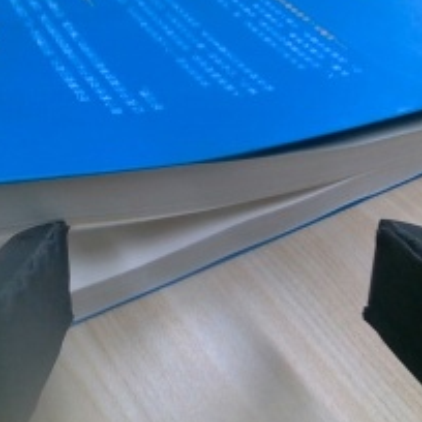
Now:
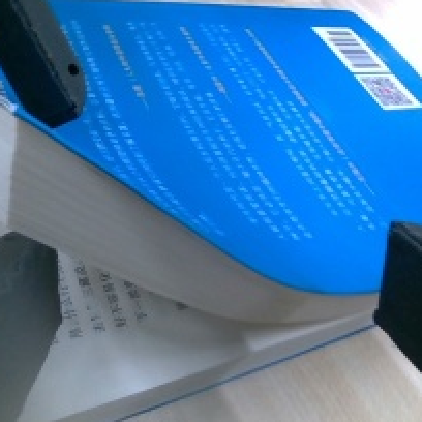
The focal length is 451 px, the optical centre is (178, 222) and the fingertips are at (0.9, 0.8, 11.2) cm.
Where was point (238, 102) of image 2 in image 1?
out of view
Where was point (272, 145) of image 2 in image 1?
[229, 21]
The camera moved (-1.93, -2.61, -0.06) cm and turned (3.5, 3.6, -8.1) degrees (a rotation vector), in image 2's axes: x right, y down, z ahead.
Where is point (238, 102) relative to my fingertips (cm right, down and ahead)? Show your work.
Match in image 1: out of view, so can't triangulate
Depth: about 18.8 cm
Right of the camera = (x - centre x) * depth / focal length = (238 - 178) * 18.8 / 451 = 2.5 cm
Down from the camera = (y - centre y) * depth / focal length = (102 - 222) * 18.8 / 451 = -5.0 cm
From the fingertips = (right, down, depth) - fingertips = (2.5, -5.0, 18.8) - (0.9, 0.8, 11.2) = (1.6, -5.8, 7.6) cm
If I closed now, would that point be between the fingertips? no
